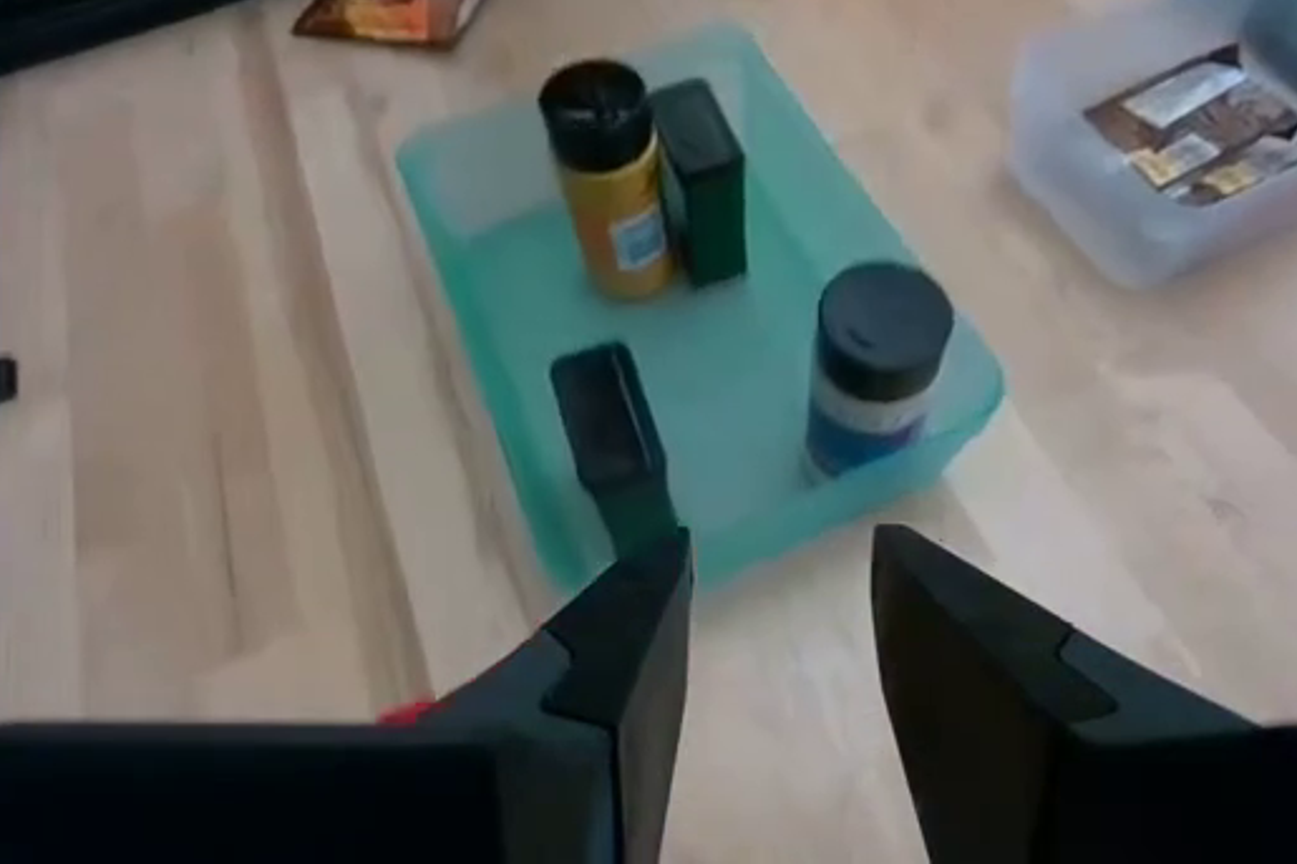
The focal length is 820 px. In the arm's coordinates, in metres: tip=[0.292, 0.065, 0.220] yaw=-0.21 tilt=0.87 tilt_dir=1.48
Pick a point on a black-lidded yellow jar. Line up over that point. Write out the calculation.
Black-lidded yellow jar: pixel (605, 185)
Spot straight below the gripper: (815, 751)
Error right in the picture ≈ -0.073 m
Error up in the picture ≈ 0.213 m
Picture right, in the arm's axes = (cos(yaw), sin(yaw)) = (cos(-0.21), sin(-0.21)) = (0.978, -0.208)
Picture up, in the arm's axes = (-sin(yaw), cos(yaw)) = (0.208, 0.978)
Move = error right × picture right + error up × picture up = -0.073 × (0.978, -0.208) + 0.213 × (0.208, 0.978) = (-0.027, 0.223) m
Target = tip + move = (0.292, 0.065) + (-0.027, 0.223) = (0.265, 0.288) m
Distance to move = √((-0.027)² + 0.223²) = 0.225 m
Lined up to begin with (within 0.02 m)? 0.225 ≥ 0.02, so no
